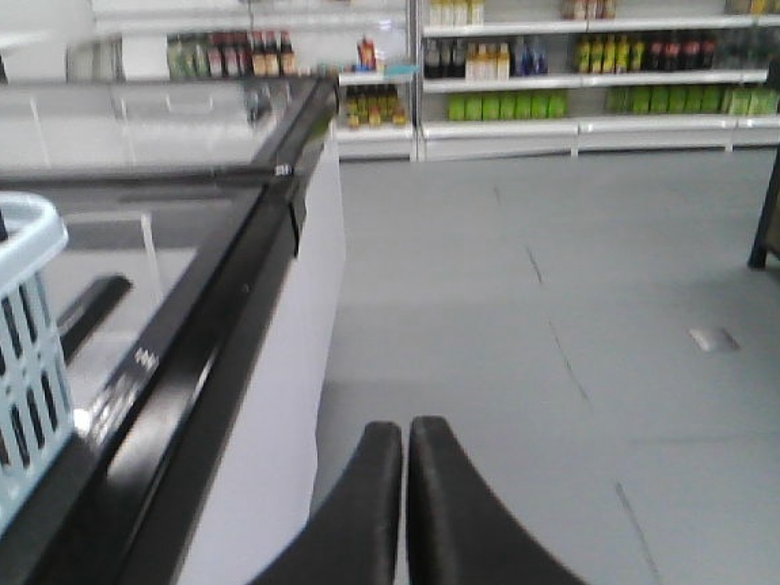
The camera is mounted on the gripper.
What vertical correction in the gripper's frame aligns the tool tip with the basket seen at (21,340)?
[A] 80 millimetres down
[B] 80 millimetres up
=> A
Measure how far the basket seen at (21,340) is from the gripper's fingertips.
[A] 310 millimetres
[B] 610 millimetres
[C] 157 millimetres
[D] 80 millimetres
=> A
